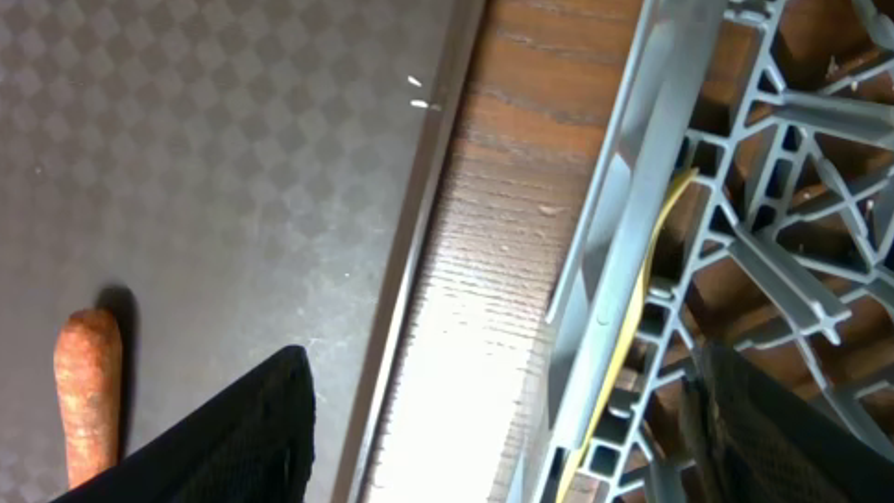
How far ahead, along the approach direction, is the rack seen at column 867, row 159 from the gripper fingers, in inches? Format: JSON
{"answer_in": 5.3}
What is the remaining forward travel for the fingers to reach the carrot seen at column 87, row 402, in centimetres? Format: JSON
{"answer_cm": 13.5}
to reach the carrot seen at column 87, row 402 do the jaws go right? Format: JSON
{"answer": false}
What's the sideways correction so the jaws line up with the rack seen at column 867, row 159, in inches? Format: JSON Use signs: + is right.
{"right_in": 5.5}
